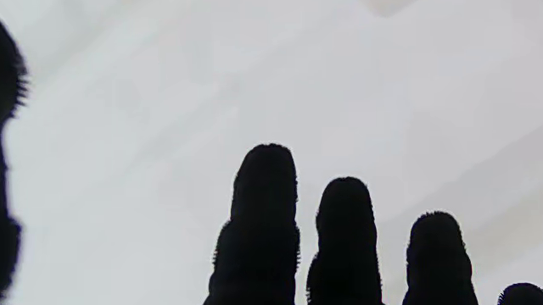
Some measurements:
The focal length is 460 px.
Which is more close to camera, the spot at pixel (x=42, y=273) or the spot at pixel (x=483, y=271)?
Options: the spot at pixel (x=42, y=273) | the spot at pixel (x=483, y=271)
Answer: the spot at pixel (x=483, y=271)
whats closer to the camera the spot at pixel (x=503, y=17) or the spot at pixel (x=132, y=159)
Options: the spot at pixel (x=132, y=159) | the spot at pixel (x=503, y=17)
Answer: the spot at pixel (x=503, y=17)
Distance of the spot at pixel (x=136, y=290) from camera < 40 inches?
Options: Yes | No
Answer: Yes
